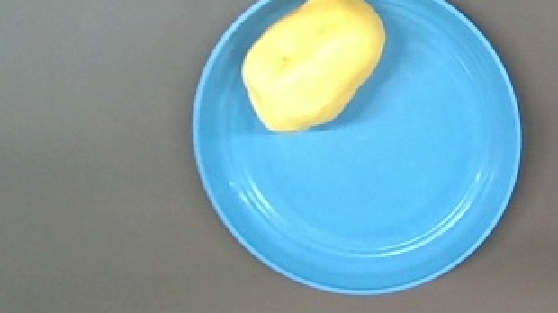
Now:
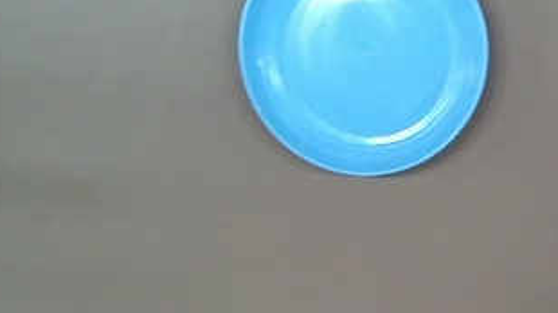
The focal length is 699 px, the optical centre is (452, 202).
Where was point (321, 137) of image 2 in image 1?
[321, 251]
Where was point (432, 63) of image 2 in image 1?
[450, 140]
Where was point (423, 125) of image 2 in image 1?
[452, 218]
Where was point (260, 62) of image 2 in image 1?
[227, 172]
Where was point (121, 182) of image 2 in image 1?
out of view
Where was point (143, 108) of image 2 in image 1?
[92, 242]
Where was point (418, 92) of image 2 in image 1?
[436, 179]
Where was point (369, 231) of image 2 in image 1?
out of view
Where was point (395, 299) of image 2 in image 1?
out of view
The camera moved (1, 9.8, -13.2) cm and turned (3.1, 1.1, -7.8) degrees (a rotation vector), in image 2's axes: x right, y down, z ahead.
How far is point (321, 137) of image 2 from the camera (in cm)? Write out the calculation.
In image 1: (321, 251)
Lens distortion: small
Without the rotation = (321, 251) rotated by (-3.1, -1.1, 7.8) degrees = (298, 270)
Parallax in y = 270 - 137 = 133 px
Pixels from centre = 270 - 202 = 68 px
Depth = (focal length × move down - pixels from centre × move ahead) / parallax = (699 × 9.8 - 68 × (-13.2)) / 133 = (6850.2 - (-897.6)) / 133 = 7747.8 / 133 = 58.3 cm
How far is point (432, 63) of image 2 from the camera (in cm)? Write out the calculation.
In image 1: (450, 140)
Lens distortion: small
Without the rotation = (450, 140) rotated by (-3.1, -1.1, 7.8) degrees = (442, 177)
Parallax in y = 177 - 63 = 114 px
Pixels from centre = 177 - 202 = -25 px
Depth = (focal length × move down - pixels from centre × move ahead) / parallax = (699 × 9.8 - (-25) × (-13.2)) / 114 = (6850.2 - 330) / 114 = 6520.2 / 114 = 57.2 cm
